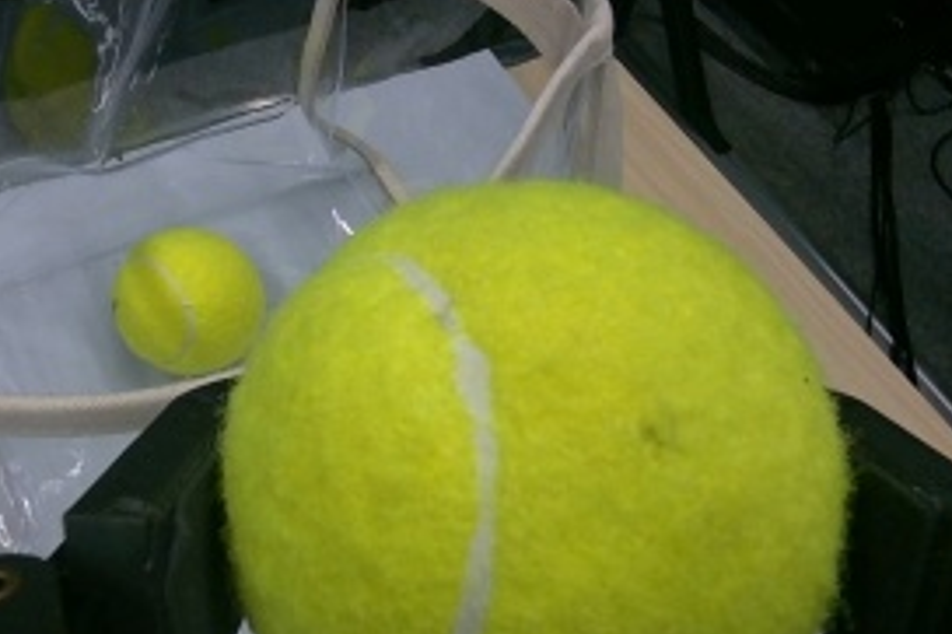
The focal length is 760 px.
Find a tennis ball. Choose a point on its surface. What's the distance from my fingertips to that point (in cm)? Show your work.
Where the fingertips would meet: at (506, 439), depth ≈ 11.2 cm
Tennis ball: at (187, 285), depth ≈ 32.1 cm
Ahead = object depth - fingertip depth = 32.1 - 11.2 = 20.9 cm
Right of the fingertips ≈ -11.8 cm
Down from the fingertips ≈ -5.0 cm
Total distance = sqrt(ahead^2 + right^2 + down^2) = sqrt(20.9^2 + (-11.8)^2 + (-5.0)^2) = 24.5 cm
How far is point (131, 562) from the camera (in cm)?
6.7
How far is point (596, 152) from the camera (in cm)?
22.7
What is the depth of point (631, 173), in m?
0.484
